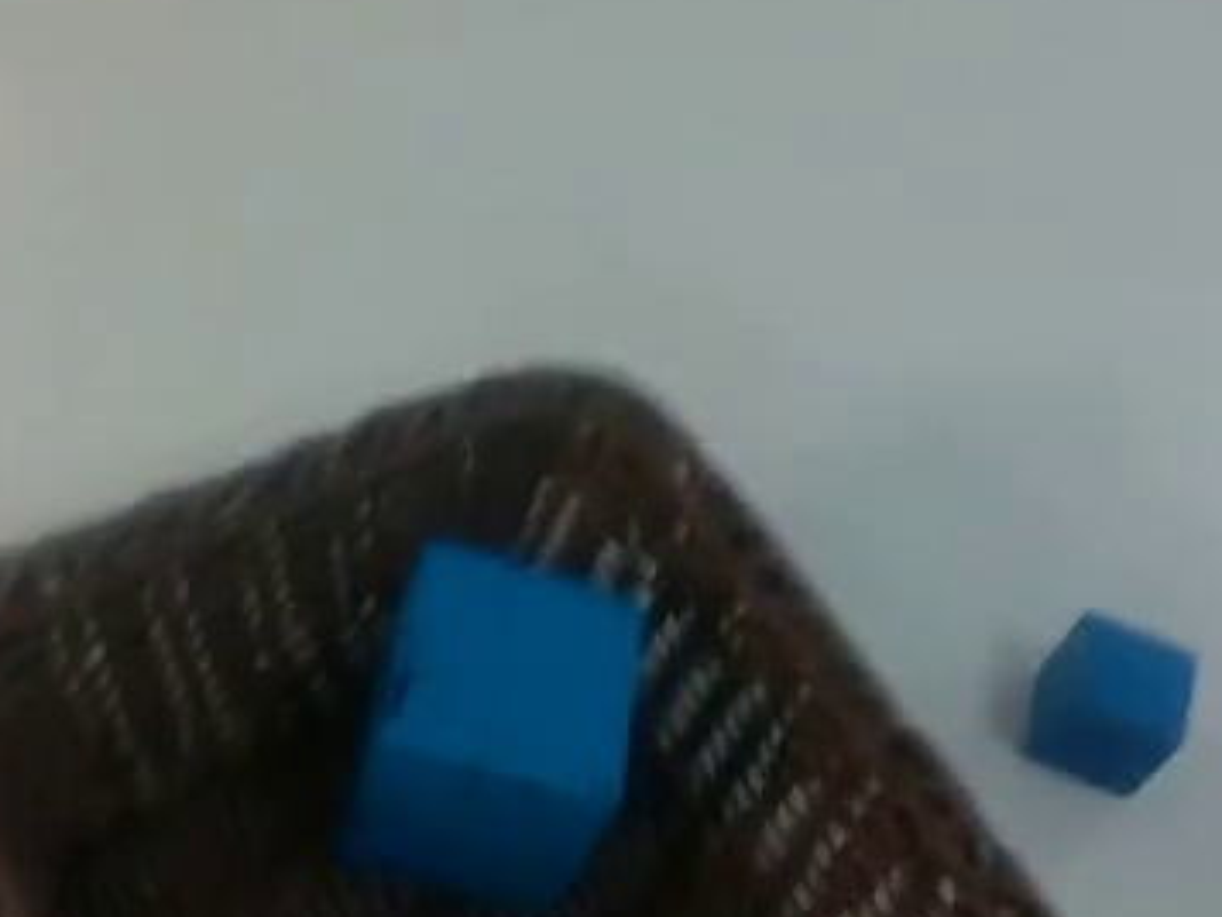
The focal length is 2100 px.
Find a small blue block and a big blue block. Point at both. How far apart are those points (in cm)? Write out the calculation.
Small blue block: at (1110, 702), depth ≈ 50.4 cm
Big blue block: at (492, 781), depth ≈ 40.9 cm
Difference across the image ≈ 14.6 cm
Depth difference = 50.4 - 40.9 = 9.5 cm
Straight-line distance = √(difference across the image² + depth difference²) = √(14.6² + 9.5²) = 17.4 cm
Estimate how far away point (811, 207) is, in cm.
62.1
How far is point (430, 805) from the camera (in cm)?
41.8
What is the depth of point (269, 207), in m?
0.566
